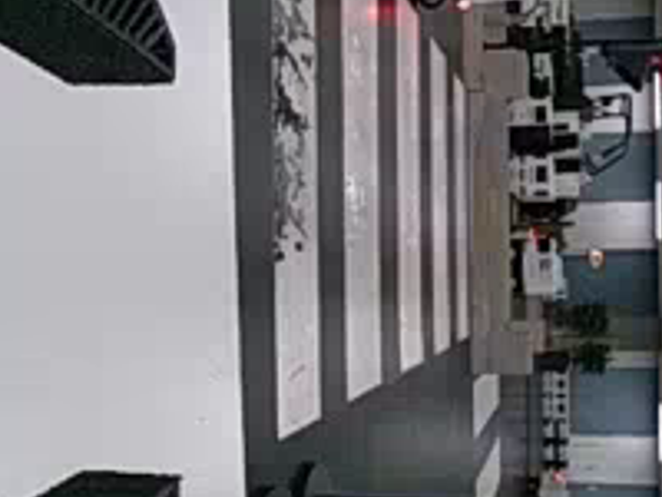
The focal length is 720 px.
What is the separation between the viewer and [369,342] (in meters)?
3.514

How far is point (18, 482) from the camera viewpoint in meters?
0.401

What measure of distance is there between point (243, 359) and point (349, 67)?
1597mm

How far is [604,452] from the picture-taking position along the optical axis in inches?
432.02

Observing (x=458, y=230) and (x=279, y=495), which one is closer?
(x=279, y=495)

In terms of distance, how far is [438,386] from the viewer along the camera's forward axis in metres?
5.036

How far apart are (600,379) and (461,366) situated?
608.5 centimetres

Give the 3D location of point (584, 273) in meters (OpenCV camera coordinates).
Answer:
(4.052, 0.394, 11.038)

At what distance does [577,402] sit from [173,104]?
11.645m

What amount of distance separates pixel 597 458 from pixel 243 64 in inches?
417.13

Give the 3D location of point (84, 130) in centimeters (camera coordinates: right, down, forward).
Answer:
(-14.4, -7.0, 46.0)

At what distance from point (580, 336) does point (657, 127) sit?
3.466 metres

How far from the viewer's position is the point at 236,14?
2.315 m

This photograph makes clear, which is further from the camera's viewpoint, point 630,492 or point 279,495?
point 630,492

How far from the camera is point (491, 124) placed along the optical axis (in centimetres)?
729.2

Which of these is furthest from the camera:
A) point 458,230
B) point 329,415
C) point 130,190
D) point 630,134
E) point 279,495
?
point 630,134

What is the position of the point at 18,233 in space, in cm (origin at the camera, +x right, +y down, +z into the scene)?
(-16.2, -0.7, 41.0)

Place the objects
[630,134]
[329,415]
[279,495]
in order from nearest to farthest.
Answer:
[279,495] < [329,415] < [630,134]

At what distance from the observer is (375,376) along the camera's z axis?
11.749ft

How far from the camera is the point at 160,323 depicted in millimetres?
527

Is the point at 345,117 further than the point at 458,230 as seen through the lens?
No

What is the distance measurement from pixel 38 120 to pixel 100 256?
89 millimetres

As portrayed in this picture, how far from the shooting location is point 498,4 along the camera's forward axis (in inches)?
268.44
